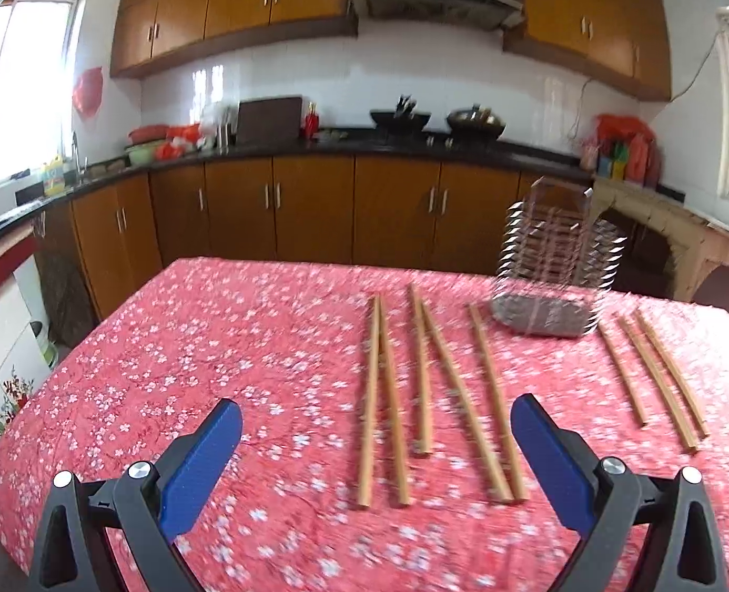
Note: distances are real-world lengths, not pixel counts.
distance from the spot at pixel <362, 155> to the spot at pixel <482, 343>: 1.20m
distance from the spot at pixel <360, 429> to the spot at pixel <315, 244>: 1.37m
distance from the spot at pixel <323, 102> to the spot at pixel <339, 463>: 1.97m
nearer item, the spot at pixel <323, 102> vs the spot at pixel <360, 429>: the spot at pixel <360, 429>
